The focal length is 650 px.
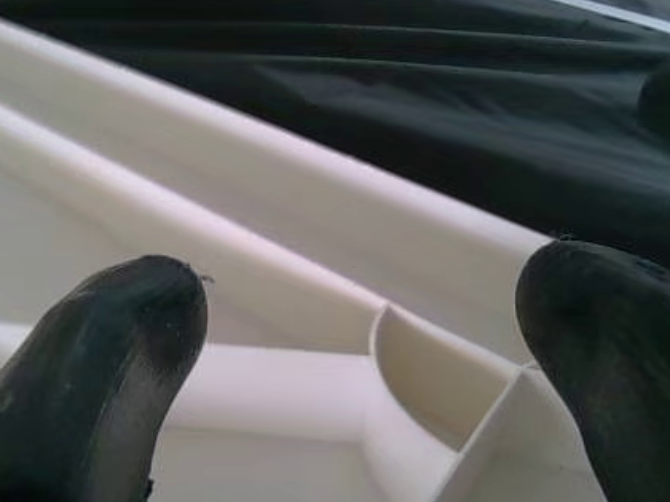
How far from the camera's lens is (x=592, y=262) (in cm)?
8.6

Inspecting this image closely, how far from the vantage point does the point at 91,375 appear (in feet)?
0.209

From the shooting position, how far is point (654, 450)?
6.9cm

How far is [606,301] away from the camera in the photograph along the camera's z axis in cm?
7.9

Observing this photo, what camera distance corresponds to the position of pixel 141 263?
9.3 cm

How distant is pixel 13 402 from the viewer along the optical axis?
6.0cm

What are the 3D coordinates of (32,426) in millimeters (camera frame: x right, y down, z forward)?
(-27, 16, 58)

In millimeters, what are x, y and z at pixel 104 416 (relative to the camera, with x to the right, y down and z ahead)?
(-22, 16, 63)

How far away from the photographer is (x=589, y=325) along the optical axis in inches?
3.24

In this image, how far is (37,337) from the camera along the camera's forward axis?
0.068 meters

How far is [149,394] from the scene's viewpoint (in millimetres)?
79

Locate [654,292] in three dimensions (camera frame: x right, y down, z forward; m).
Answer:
(0.035, 0.005, 0.074)
